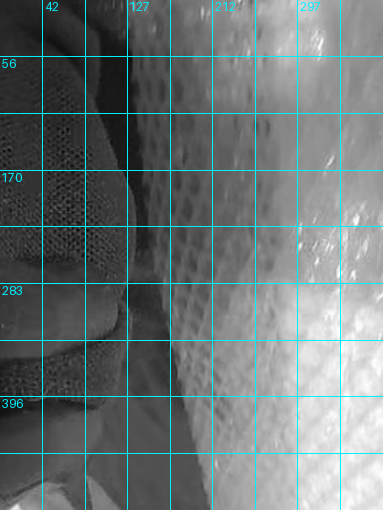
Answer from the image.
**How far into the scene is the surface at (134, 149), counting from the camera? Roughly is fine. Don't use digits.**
Two hundred five millimetres.

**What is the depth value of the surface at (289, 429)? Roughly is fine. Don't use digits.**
One hundred eighty-six millimetres.

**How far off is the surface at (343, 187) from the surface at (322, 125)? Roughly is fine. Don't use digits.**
Fourteen millimetres.

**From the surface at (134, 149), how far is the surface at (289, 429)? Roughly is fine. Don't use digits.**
One hundred six millimetres.

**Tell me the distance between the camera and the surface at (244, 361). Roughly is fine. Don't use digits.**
One hundred ninety-five millimetres.

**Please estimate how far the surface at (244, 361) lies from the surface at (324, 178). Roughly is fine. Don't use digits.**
Eighty-one millimetres.

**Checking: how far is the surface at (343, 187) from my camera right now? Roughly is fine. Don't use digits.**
One hundred thirty-one millimetres.

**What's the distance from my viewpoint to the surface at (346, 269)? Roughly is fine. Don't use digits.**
One hundred thirty-nine millimetres.

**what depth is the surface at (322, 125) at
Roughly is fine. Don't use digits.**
One hundred thirty millimetres.

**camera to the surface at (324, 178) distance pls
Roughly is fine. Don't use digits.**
One hundred thirty-five millimetres.

